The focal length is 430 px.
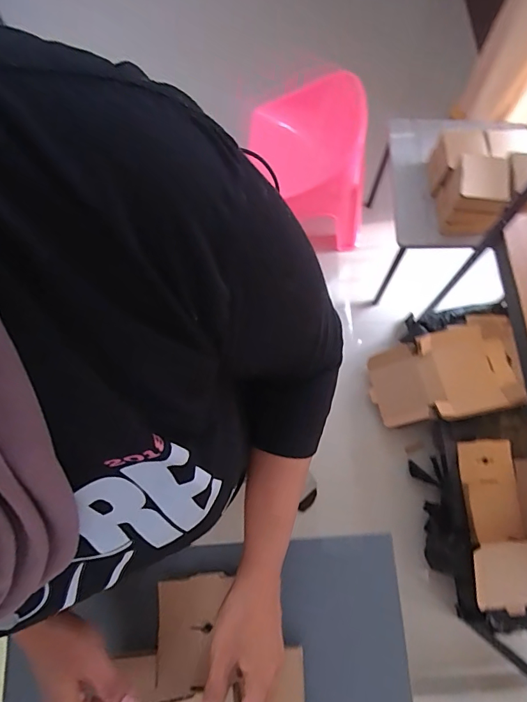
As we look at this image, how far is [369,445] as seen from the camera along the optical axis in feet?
4.410

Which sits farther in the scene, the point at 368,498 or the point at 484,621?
the point at 368,498

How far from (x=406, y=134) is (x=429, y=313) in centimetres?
51.4

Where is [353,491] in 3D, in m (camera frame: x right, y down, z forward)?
(0.276, 0.427, 1.306)

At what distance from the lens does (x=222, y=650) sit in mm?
370

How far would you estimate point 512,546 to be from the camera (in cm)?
109.4

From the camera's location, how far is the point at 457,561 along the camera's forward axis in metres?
1.096

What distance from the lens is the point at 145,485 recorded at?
251mm

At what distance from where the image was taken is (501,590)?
1.064m

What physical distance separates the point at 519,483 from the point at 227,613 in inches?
42.36

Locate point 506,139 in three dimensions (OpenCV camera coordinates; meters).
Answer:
(0.604, -0.524, 1.042)

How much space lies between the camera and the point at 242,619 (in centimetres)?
36.9

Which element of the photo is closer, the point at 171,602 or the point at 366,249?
the point at 171,602

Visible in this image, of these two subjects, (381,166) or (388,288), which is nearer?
(381,166)

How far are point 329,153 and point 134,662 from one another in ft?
4.215

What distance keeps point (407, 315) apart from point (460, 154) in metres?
0.559

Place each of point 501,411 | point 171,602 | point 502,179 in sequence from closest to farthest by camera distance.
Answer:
point 171,602 < point 502,179 < point 501,411

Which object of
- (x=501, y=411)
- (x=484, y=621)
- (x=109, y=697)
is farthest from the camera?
(x=501, y=411)

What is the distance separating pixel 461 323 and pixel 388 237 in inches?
15.23

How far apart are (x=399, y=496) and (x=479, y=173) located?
35.31 inches

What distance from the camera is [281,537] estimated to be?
15.14 inches

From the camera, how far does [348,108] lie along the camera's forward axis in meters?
1.178

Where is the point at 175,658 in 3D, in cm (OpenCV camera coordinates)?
(-9.4, 33.3, 47.4)
